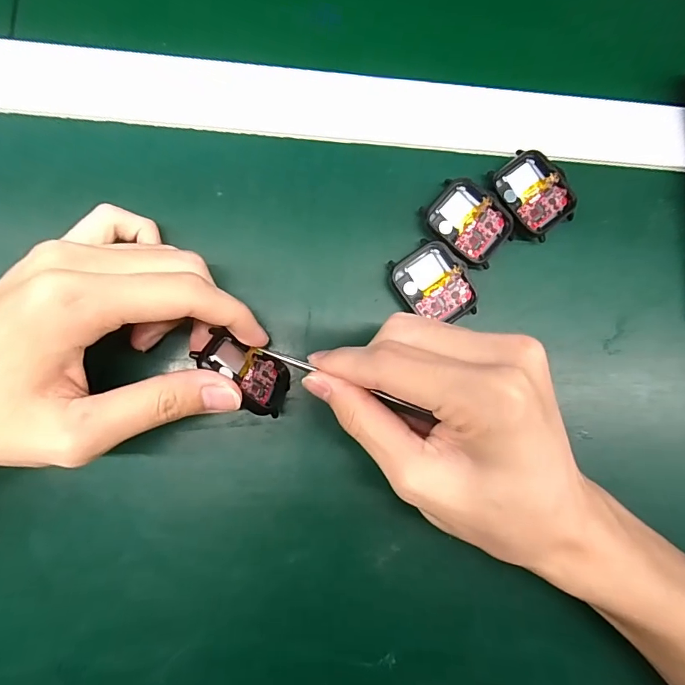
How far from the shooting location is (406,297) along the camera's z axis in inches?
9.07

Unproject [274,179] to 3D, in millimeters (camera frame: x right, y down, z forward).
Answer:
(-38, -91, 240)

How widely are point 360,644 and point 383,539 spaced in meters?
0.053

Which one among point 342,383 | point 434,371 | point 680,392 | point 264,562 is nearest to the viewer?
point 434,371

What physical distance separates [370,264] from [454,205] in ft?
0.187

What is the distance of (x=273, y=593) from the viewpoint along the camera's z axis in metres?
0.221

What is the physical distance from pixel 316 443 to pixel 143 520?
9.5 cm

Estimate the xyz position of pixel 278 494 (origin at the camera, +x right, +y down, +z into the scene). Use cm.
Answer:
(-3.4, 8.0, 22.5)

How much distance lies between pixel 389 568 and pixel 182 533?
0.109 meters

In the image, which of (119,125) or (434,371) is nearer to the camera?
(434,371)

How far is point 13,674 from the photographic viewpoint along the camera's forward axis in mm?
207

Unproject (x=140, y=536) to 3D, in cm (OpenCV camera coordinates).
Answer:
(-10.2, 9.9, 21.8)

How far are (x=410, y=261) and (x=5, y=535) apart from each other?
247mm

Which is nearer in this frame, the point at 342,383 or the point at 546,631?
the point at 342,383

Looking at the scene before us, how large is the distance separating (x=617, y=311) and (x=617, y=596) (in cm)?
14.9

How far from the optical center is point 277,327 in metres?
0.232

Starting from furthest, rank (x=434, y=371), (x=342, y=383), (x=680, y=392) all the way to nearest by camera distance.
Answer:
(x=680, y=392), (x=342, y=383), (x=434, y=371)

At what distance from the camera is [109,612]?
0.213m

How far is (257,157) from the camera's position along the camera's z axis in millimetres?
239

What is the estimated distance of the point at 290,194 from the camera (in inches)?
9.44

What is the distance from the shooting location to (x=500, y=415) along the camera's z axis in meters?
0.154

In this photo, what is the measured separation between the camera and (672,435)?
24.8 cm
